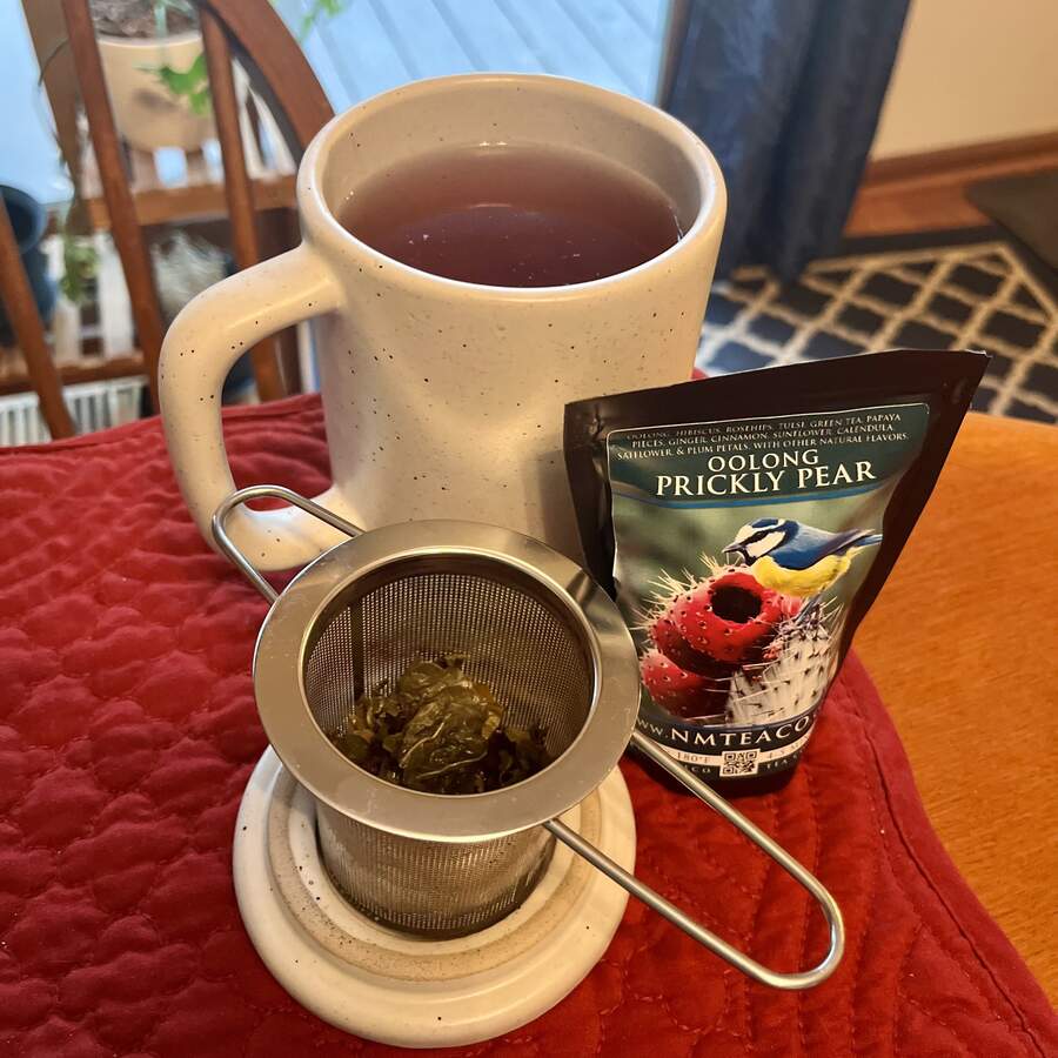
<question>I want to know how far the white speckled mug located at [447, 328] is from the camera. [cm]</question>
<answer>38.5 cm.</answer>
<question>Depth estimate for the dark brown tea pouch located at [756, 535], please. [cm]</question>
<answer>40.1 cm.</answer>
<question>How long would a straight line from the white speckled mug located at [447, 328] to the infuser drip stand located at [406, 963] be in cm?</question>
<answer>14.2 cm.</answer>
<question>In this picture, how far from the camera is the stainless steel mesh strainer located at [523, 669] in cm?</question>
<answer>40.5 cm.</answer>
<question>Tell me how far into the scene the infuser drip stand located at [406, 963] sits, measured from the camera. [cm]</question>
<answer>39.5 cm.</answer>
